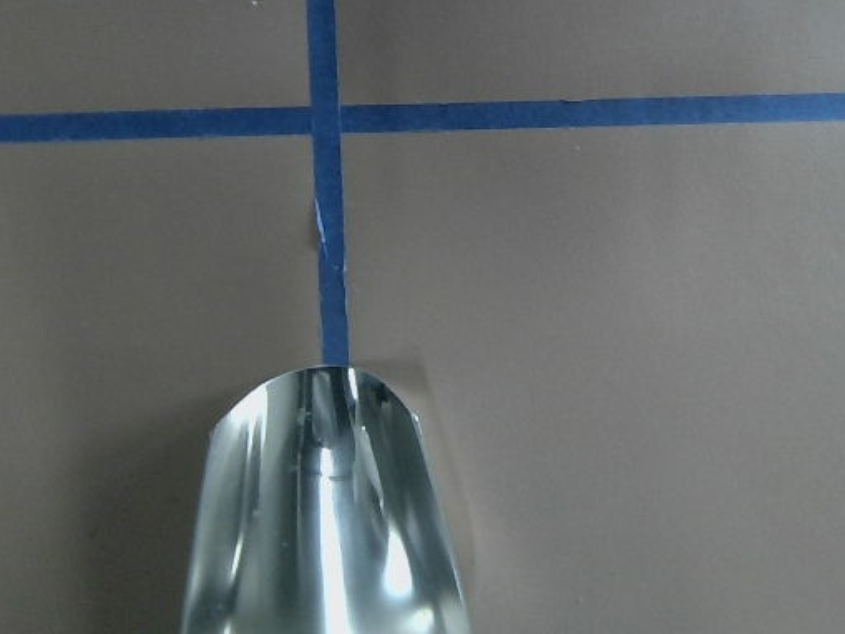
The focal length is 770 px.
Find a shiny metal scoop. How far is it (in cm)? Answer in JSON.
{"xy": [321, 538], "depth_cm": 26.6}
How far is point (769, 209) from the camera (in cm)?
28.8
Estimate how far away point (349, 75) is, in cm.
27.6
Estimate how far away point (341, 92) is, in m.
0.28
